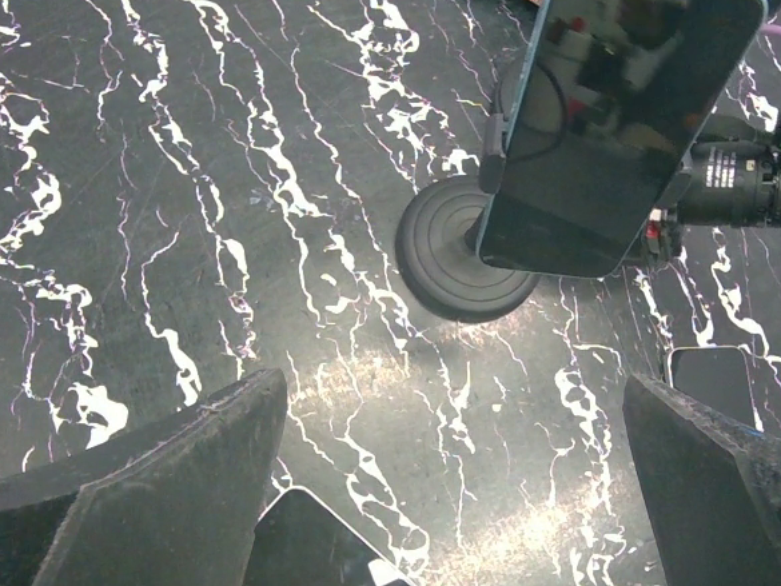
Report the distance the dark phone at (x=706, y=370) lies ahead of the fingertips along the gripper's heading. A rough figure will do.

18 cm

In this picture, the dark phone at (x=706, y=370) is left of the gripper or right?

Right

